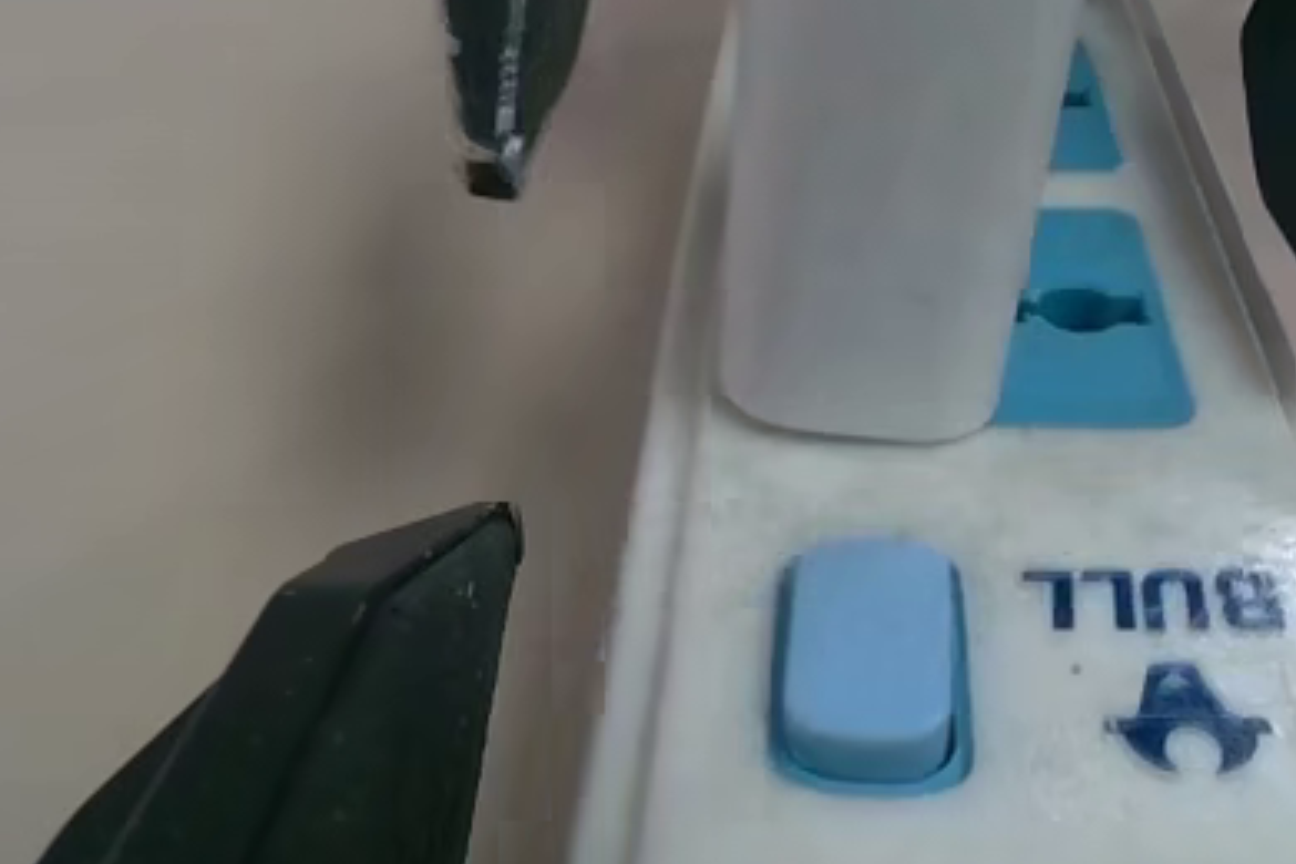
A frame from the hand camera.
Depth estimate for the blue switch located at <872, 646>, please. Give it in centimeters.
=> ~8.5 centimeters
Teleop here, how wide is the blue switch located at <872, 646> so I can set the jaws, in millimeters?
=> ~13 millimeters
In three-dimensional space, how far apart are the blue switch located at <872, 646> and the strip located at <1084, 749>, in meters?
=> ~0.015 meters
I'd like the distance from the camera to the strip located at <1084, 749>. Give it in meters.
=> ~0.083 meters
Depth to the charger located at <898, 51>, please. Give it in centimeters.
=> ~8.5 centimeters
